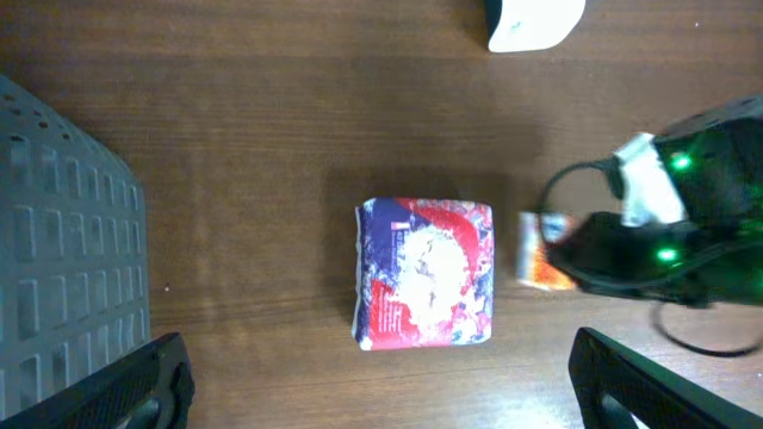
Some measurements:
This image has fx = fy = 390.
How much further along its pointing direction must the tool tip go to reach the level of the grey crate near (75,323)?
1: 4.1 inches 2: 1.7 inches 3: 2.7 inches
1
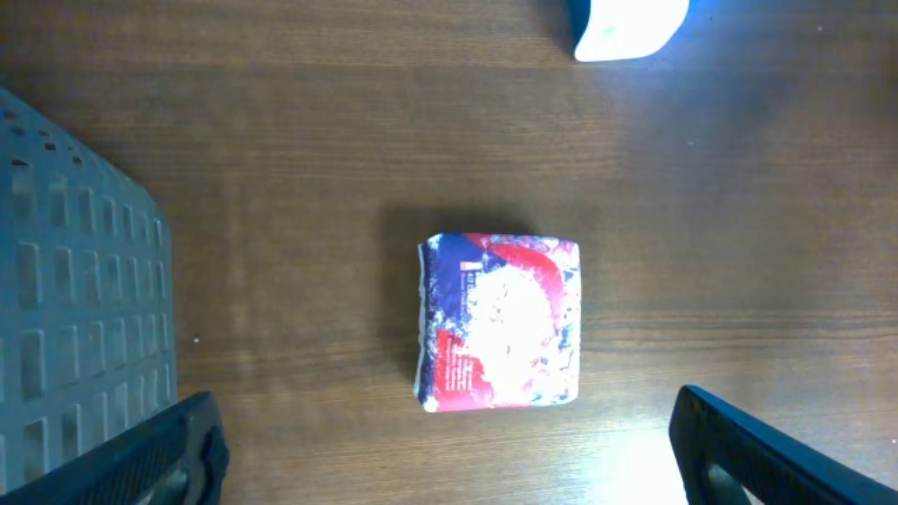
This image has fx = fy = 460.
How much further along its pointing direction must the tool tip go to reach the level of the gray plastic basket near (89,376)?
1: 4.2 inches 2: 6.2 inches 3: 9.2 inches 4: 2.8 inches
1
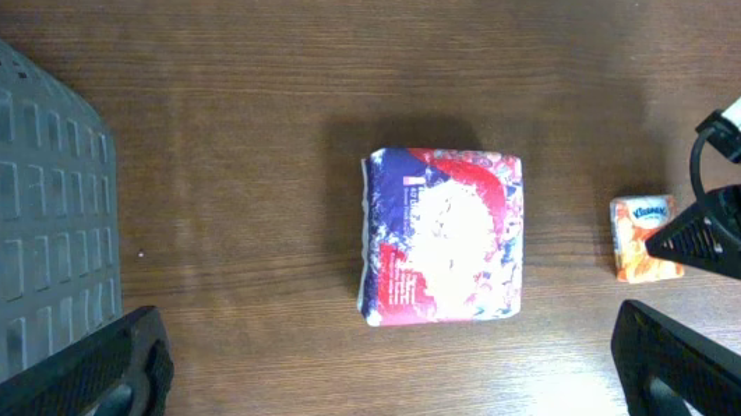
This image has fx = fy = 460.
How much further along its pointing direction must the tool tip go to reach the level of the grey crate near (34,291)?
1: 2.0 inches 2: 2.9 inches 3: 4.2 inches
3
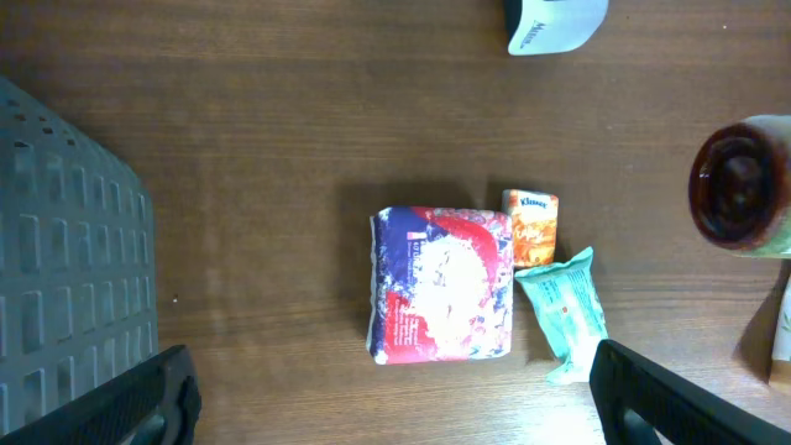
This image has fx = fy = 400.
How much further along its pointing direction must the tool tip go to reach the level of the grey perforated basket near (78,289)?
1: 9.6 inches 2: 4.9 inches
2
